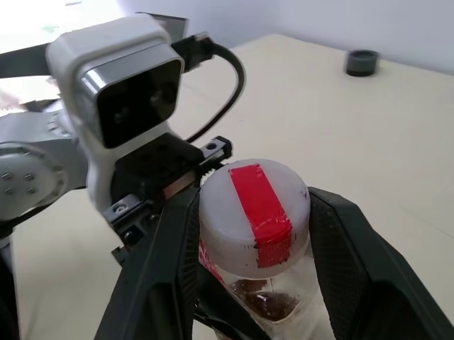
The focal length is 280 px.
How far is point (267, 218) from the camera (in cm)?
8.5
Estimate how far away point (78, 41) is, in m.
0.109
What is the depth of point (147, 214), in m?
0.139
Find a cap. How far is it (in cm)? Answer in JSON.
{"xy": [252, 210], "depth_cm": 8.7}
